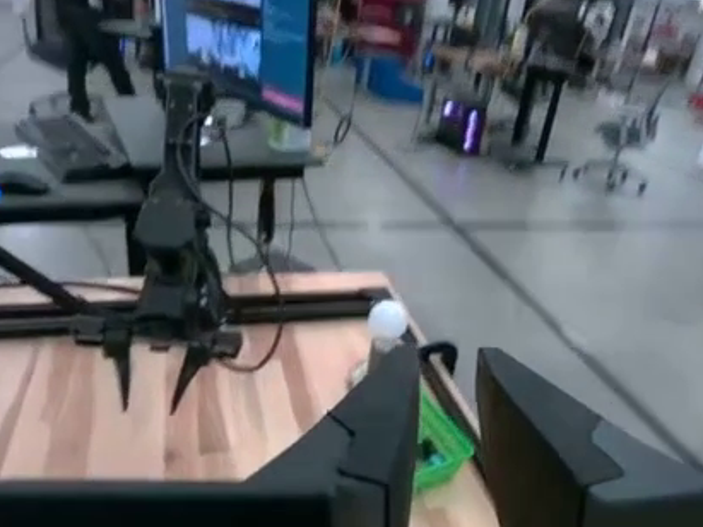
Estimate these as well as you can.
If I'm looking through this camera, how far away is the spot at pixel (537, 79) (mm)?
Around 4920 millimeters.
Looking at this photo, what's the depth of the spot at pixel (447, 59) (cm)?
It's 559.0 centimeters away.
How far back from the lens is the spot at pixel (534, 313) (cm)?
I'd estimate 277.3 centimeters.
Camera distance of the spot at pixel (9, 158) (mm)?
Close to 1344 millimeters.
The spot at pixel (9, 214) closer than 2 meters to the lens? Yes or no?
Yes
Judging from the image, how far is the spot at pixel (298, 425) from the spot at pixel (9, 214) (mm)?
784 millimeters or so.
